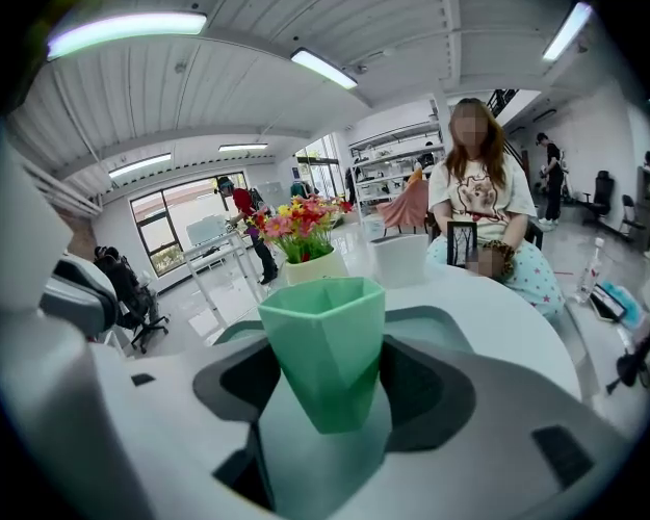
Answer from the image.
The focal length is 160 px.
**how far away is the green cup located at (326, 343) from the camera in this shot
Give it in metres. Just the number.**
0.06

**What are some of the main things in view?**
Flowers, a table, people, office chairs, shelves, a bottle, windows

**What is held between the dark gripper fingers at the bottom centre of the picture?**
A green faceted cup

**Which has the larger distance to the camera, pixel (456, 169) or pixel (414, 259)?**
pixel (456, 169)

**Assess if pixel (403, 396) is at a larger distance from the camera than pixel (378, 170).**
No

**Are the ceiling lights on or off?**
The ceiling lights are on.

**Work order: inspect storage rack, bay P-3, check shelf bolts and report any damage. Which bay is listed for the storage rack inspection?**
Bay P-3

**For this image, determine the depth of pixel (381, 186). Give it in metres. Just the number.**
3.12

